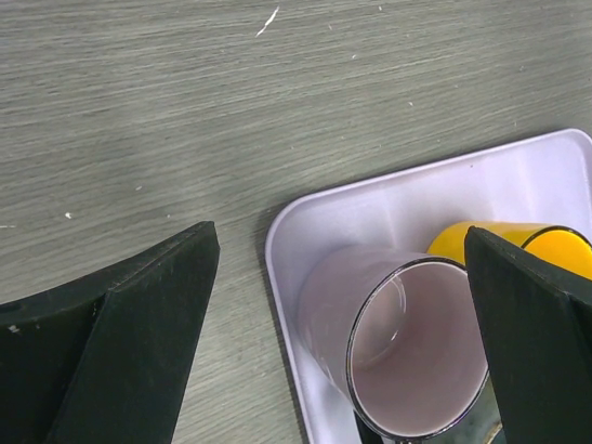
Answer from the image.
which way does the mauve cup at (387,325) need to move to get to the lavender rectangular tray at (544,179)? left or right?
[A] right
[B] left

A

Moving the bright yellow mug at (561,246) horizontally to reach the mauve cup at (387,325): right or left?
[A] right
[B] left

B

To bring the mauve cup at (387,325) over to the bright yellow mug at (561,246), does the robot need to move it down or up in the image?
[A] up
[B] down

A

